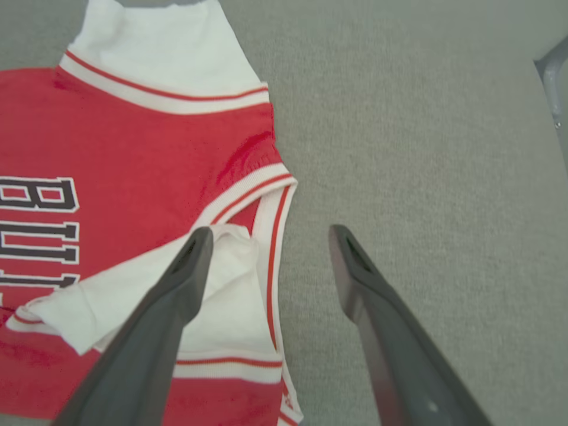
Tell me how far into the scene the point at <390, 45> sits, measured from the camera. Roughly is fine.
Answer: 279 millimetres
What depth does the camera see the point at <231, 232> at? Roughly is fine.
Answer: 183 millimetres
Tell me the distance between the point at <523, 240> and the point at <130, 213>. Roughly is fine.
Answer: 296 millimetres
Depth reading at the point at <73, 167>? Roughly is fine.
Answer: 188 millimetres
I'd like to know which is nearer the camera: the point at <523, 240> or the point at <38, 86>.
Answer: The point at <38, 86>
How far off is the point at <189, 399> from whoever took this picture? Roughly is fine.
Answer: 164 millimetres
